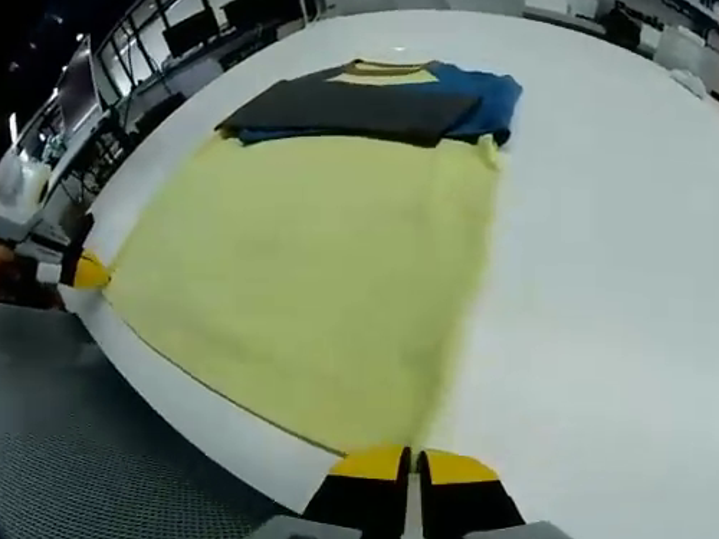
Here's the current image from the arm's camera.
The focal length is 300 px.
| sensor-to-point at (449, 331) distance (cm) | 14.3 |
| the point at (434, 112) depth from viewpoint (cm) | 25.0 |
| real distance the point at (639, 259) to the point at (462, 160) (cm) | 14.8 |
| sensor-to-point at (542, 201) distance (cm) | 17.6 |
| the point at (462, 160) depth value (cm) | 21.1 |
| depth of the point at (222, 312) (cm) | 18.3 |
